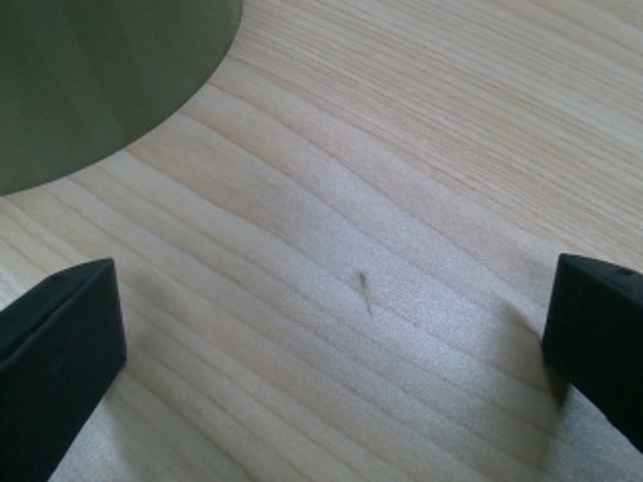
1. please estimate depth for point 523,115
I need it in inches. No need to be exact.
~5 in
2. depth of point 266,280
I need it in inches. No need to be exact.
~4 in
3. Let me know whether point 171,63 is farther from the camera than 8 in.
No
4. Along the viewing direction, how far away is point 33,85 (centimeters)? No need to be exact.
~9 cm
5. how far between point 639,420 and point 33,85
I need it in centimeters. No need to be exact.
~13 cm
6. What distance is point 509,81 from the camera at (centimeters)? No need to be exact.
~14 cm
